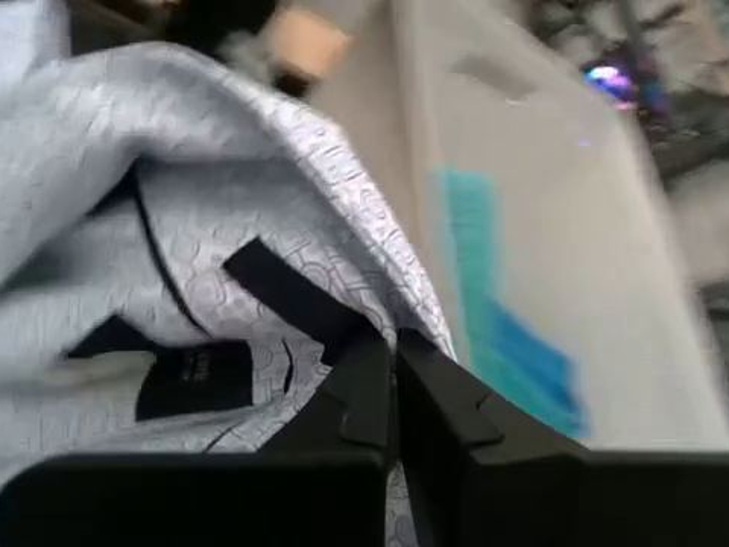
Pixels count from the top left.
<question>Is the surface at (366, 262) in front of the surface at (644, 300), as seen from the camera? Return a boolean.</question>
<answer>true</answer>
<question>Please tell me the depth of the surface at (706, 423) as seen from the camera. No need to be exact. Tell me briefly.</question>
<answer>The surface at (706, 423) sits about 15 inches away.</answer>
<question>What's the depth of the surface at (152, 37) in this frame? No need to be exact. Tell me briefly.</question>
<answer>That's 16 inches.</answer>
<question>What is the depth value of the surface at (69, 307)? No need to be exact. Tell me briefly.</question>
<answer>Depth: 5 inches.</answer>
<question>What is the distance between the camera and the surface at (17, 289)? No need to be exact. Tell me briefly.</question>
<answer>Depth: 5 inches.</answer>
<question>Between the surface at (706, 423) and the surface at (644, 300), what's the distance? No need to be exact. Tell me briefly.</question>
<answer>Straight line: 4 inches.</answer>
<question>Does the gap between the lens and the surface at (377, 435) exceed 1.2 inches? Return a boolean.</question>
<answer>true</answer>
